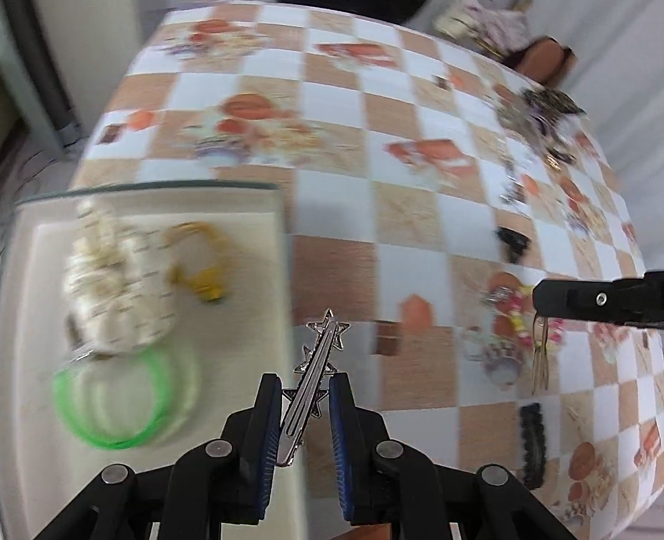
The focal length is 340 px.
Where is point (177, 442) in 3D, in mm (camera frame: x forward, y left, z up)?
(176, 94, -105)

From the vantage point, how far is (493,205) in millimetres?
323

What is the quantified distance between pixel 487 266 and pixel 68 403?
1.149 feet

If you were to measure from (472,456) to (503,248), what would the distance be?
193mm

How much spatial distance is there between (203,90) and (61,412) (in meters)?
0.311

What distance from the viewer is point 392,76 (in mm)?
366

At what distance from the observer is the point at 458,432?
22.7cm

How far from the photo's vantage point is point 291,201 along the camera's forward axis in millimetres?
266

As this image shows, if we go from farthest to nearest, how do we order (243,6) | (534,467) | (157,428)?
(243,6), (534,467), (157,428)

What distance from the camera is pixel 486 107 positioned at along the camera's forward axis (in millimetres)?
396

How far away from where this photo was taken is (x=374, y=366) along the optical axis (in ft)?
0.763

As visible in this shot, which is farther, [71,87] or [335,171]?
[71,87]

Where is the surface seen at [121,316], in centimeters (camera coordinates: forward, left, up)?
(16.2, 11.6, -2.4)

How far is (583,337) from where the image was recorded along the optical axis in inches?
11.71

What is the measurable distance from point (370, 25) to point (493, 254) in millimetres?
366

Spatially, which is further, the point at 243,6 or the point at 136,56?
the point at 136,56

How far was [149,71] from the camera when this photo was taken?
29.0cm

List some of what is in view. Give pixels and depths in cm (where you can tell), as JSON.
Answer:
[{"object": "glass tray", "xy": [281, 274]}, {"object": "gold clip", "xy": [542, 355]}, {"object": "yellow hair tie", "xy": [202, 276]}, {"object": "silver star-topped hair clip", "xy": [322, 355], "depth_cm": 12.6}, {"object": "cream scrunchie", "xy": [114, 283], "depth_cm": 16.6}]
